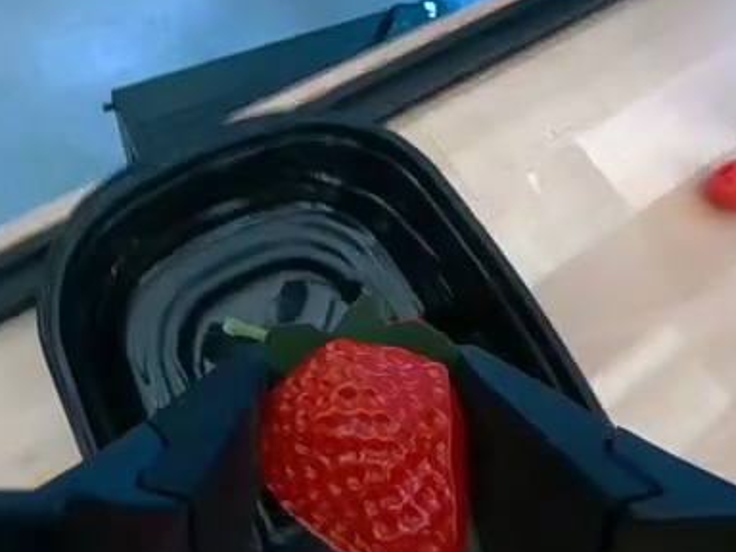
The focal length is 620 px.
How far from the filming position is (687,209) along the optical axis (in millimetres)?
318

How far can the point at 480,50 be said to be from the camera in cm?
30.1

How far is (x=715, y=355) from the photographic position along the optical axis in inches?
11.58

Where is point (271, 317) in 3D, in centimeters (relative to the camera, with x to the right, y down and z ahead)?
(-3.8, 1.6, 23.5)

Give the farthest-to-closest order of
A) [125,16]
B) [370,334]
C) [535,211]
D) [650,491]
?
1. [125,16]
2. [535,211]
3. [370,334]
4. [650,491]

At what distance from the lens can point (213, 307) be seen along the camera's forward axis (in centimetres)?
22.8

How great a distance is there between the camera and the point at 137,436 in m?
0.071

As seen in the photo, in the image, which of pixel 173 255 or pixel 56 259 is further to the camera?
pixel 173 255

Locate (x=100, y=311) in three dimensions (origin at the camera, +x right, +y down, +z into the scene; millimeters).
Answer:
(-87, 12, 194)

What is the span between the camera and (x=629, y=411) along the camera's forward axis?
10.75 inches

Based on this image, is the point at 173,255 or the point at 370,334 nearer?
the point at 370,334

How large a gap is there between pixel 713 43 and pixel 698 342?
17.6 cm

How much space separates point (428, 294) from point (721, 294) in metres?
0.154

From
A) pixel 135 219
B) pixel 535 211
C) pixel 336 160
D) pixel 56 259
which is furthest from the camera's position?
pixel 535 211

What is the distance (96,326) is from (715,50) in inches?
13.87

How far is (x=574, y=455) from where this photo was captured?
0.225 ft

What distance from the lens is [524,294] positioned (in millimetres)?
226

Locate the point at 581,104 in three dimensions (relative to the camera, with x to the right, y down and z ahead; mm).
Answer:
(106, -86, 323)

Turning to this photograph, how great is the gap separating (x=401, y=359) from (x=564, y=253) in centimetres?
21.1

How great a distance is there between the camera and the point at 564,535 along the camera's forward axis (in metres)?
0.068

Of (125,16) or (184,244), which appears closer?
(184,244)

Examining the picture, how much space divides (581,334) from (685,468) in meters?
0.221

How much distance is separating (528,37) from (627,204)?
0.095 m
